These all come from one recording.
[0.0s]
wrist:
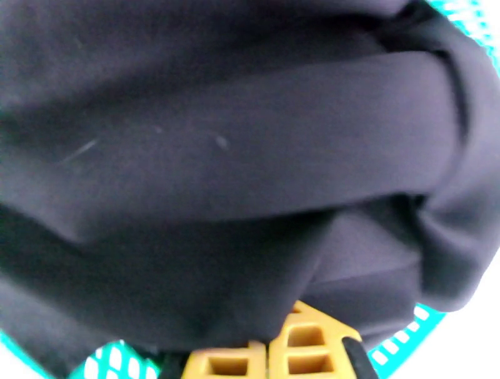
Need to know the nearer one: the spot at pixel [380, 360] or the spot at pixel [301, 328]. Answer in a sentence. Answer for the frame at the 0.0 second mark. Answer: Looking at the spot at pixel [380, 360] and the spot at pixel [301, 328], the camera sits closer to the spot at pixel [301, 328].
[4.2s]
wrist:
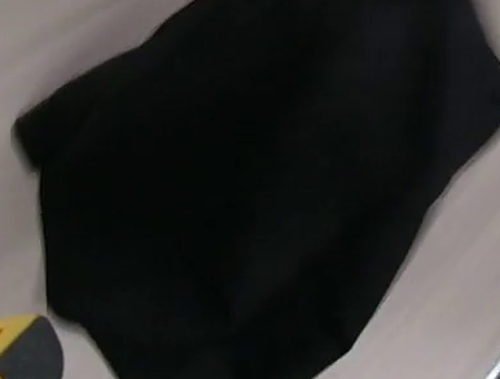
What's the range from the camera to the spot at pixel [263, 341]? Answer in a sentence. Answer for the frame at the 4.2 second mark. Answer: Relative to the camera, the spot at pixel [263, 341] sits at a depth of 42.0 cm.
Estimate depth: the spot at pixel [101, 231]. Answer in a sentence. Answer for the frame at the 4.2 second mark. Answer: The z-distance from the camera to the spot at pixel [101, 231] is 43.9 cm.
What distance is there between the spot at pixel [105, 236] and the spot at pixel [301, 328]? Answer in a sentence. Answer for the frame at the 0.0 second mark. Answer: The spot at pixel [301, 328] lies at a distance from the spot at pixel [105, 236] of about 6.7 cm.
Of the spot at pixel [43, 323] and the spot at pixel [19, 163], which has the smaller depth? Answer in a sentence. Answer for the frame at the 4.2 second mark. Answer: Comparing the spot at pixel [43, 323] and the spot at pixel [19, 163], the smaller distance from the camera belongs to the spot at pixel [43, 323].
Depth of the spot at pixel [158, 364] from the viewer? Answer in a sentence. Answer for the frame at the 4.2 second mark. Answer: Along the camera's viewing axis, the spot at pixel [158, 364] is 40.8 cm out.
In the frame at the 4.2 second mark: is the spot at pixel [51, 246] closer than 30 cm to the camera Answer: no
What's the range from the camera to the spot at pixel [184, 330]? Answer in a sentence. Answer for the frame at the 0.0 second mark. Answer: From the lens, the spot at pixel [184, 330] is about 6.2 cm away.
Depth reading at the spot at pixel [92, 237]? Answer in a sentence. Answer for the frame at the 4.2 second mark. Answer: The spot at pixel [92, 237] has a depth from the camera of 44.1 cm.
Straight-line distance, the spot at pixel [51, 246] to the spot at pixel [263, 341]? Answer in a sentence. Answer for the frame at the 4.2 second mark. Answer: From the spot at pixel [51, 246] to the spot at pixel [263, 341] it is 19.0 cm.
